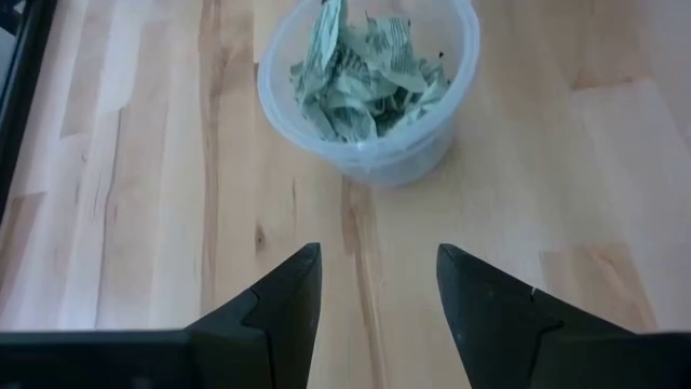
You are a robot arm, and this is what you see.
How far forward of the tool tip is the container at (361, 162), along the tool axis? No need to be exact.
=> About 6 cm.
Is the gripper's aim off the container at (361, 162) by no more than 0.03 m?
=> Yep.
